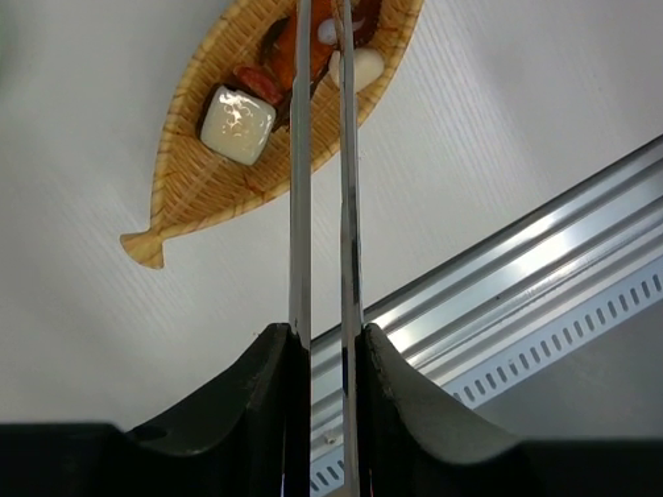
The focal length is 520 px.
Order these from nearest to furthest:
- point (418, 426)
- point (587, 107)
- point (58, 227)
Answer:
point (418, 426), point (58, 227), point (587, 107)

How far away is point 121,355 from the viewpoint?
0.402 meters

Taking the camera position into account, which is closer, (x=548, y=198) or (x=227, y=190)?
(x=227, y=190)

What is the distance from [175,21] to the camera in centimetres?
33.6

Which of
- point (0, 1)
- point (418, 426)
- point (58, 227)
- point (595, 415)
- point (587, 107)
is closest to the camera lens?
point (418, 426)

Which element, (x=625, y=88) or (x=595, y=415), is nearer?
(x=625, y=88)

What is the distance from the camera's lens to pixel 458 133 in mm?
386

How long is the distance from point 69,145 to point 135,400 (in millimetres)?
207

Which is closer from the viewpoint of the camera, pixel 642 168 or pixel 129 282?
pixel 129 282

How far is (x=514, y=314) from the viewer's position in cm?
43.9

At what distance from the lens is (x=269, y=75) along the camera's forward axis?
330 millimetres

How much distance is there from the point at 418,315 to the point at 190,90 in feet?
0.807

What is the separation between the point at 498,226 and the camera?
0.414m

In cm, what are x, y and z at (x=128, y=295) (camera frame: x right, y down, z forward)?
(-15.5, 3.6, 38.7)

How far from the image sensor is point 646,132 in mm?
408

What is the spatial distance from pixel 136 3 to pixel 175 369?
26.8 cm

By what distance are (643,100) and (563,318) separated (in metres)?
0.184

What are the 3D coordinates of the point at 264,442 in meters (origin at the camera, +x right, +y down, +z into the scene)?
(-0.012, 0.034, 0.089)

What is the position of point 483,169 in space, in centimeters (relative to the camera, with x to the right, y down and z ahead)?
(11.5, -6.0, 39.8)

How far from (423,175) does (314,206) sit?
0.086 m

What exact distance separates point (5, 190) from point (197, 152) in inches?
5.46

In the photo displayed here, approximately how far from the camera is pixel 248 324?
0.409 meters

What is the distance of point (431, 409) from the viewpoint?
0.084 meters
